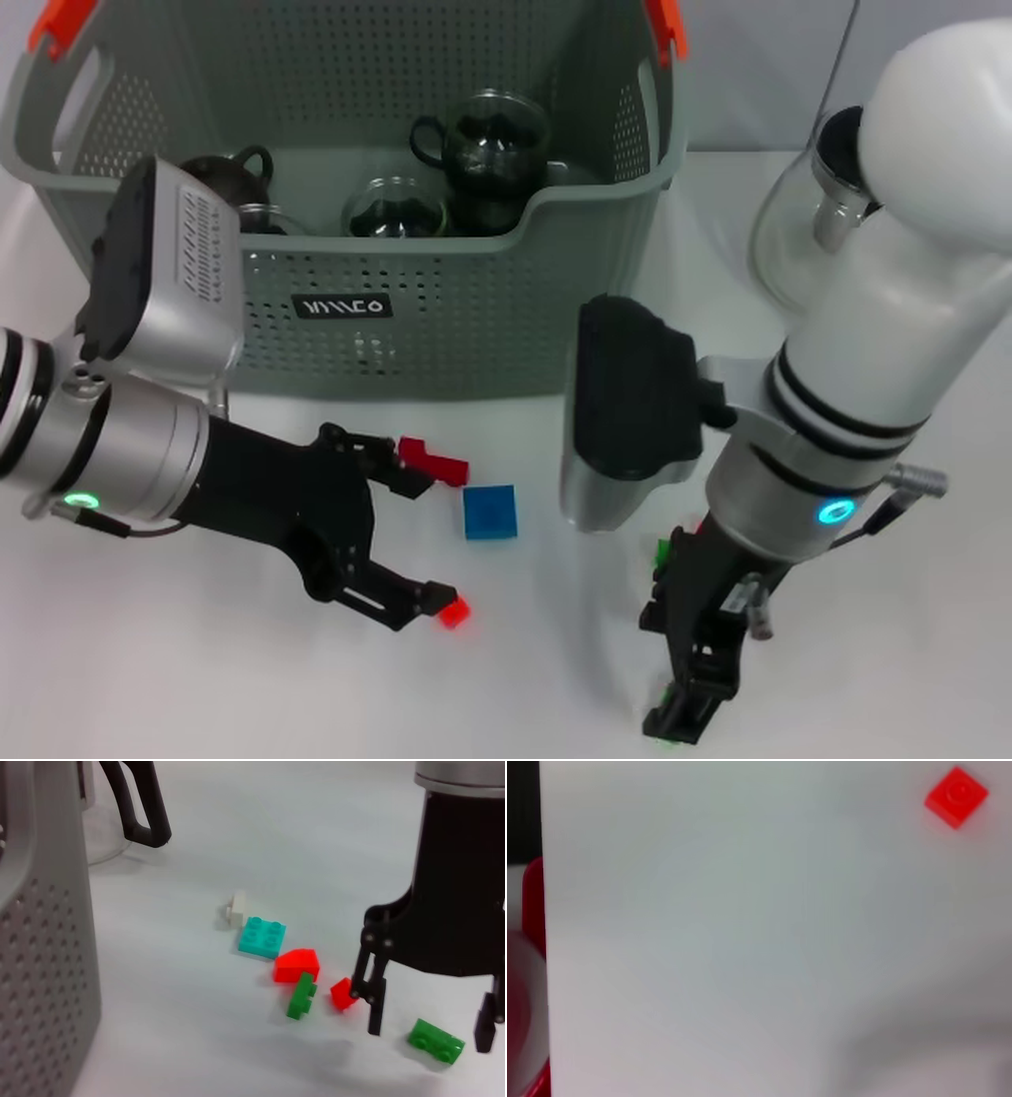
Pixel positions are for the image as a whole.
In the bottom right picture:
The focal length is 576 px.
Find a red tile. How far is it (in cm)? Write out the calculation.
Position in the image: (955, 796)
Edge pixels: (939, 782), (973, 812)
Size in the image = √((973 - 939)² + (812 - 782)²) = 45 px
Actual size ≈ 1.7 cm
Distance from the camera = focal length × actual size / size in the image = 576 × 1.7 / 45 = 21.8 cm
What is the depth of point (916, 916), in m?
0.216
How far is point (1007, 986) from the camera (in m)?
0.206
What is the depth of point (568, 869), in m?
0.249
